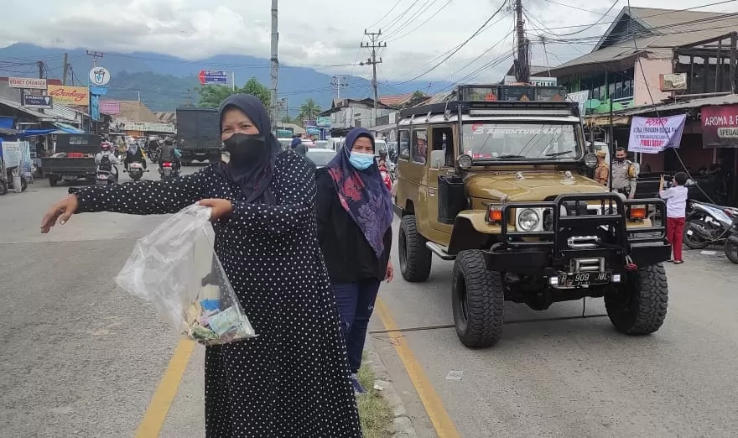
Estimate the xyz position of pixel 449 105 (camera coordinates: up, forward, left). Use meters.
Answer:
(1.24, 6.87, -0.89)

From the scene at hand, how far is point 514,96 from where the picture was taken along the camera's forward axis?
25.4 ft

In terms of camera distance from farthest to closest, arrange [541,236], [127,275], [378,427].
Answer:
[541,236]
[378,427]
[127,275]

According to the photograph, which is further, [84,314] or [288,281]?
[84,314]

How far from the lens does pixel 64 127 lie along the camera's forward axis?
1519 inches

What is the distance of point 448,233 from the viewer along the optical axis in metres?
6.51

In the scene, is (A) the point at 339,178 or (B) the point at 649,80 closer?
(A) the point at 339,178

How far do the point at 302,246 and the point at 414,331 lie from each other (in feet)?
12.3

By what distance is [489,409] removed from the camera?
4.24 m

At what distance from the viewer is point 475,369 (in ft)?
16.5

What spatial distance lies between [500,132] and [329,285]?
4576 millimetres

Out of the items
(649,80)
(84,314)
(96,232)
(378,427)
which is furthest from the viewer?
(649,80)

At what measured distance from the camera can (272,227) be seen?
237 centimetres

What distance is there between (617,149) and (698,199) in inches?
79.2

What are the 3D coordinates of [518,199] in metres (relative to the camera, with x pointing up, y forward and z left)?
(0.17, 5.50, -1.31)

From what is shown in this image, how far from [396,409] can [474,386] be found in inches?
34.0

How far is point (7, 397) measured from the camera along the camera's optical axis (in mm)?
4309

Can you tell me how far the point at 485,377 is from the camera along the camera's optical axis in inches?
191

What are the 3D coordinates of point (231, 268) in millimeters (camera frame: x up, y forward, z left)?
(-196, 2514, 549)

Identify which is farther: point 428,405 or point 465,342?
point 465,342

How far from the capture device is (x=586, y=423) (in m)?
3.98

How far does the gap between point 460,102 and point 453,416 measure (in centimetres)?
362

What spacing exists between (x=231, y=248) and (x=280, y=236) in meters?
0.22
